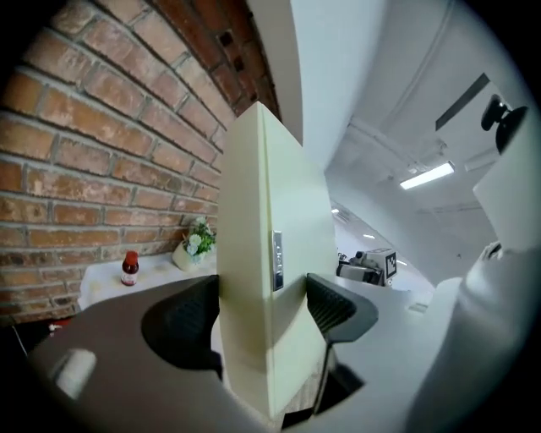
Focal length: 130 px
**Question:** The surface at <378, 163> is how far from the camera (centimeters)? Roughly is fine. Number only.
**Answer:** 224

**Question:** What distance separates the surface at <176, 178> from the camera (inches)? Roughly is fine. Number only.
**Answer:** 11

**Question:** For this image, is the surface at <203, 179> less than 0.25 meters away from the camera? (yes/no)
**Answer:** No.

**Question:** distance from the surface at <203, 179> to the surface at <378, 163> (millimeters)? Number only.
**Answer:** 3447

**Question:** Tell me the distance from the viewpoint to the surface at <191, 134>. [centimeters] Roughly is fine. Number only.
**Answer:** 25

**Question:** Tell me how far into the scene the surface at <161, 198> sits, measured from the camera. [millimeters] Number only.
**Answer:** 281

